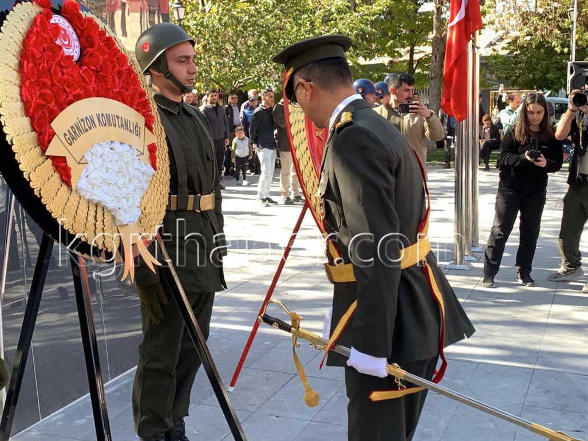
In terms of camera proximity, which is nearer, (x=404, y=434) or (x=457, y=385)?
(x=404, y=434)

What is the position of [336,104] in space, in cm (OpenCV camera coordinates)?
(16, -43, 291)

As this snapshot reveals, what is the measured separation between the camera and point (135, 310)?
16.7ft

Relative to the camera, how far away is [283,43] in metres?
20.9

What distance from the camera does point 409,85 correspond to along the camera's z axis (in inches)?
301

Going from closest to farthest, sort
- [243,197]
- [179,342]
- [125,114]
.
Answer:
[125,114], [179,342], [243,197]

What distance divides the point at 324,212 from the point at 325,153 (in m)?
0.30

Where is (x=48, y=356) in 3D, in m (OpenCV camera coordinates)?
(-1.39, 0.77, 4.41)

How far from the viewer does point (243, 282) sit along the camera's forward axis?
7.56 metres

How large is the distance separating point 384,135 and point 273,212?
9.47 metres

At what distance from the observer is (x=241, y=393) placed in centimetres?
479

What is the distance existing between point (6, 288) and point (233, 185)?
40.0ft

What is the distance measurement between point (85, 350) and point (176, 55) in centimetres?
153

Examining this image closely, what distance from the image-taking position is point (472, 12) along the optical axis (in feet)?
26.3

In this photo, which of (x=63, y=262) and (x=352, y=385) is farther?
(x=63, y=262)

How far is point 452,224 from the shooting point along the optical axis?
35.4 feet

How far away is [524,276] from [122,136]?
5.33 m

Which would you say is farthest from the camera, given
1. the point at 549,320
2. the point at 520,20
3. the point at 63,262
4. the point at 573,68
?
the point at 520,20

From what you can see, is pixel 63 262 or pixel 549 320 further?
pixel 549 320

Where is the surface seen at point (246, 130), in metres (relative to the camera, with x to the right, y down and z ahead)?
(-1.06, -1.99, 17.43)

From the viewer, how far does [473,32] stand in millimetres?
8160

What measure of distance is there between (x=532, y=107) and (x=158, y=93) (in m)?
4.51

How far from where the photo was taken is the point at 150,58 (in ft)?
12.7
